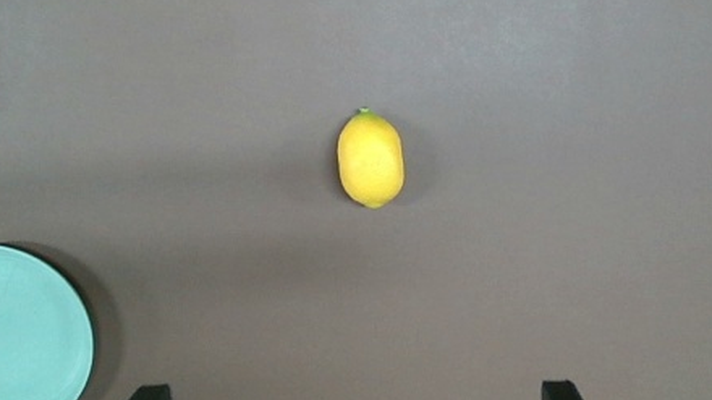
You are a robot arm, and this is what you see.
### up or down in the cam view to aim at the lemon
up

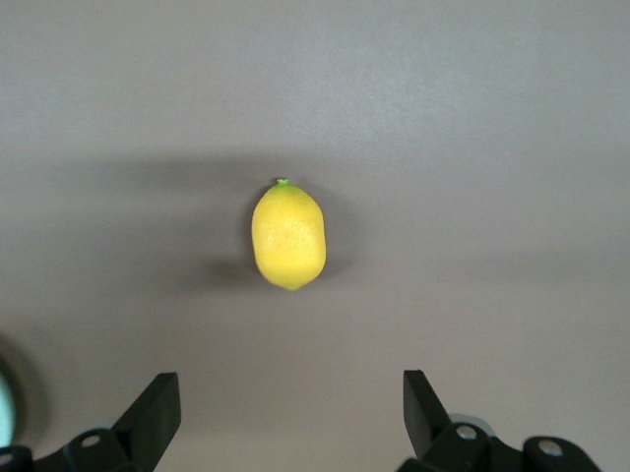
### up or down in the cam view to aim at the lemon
up

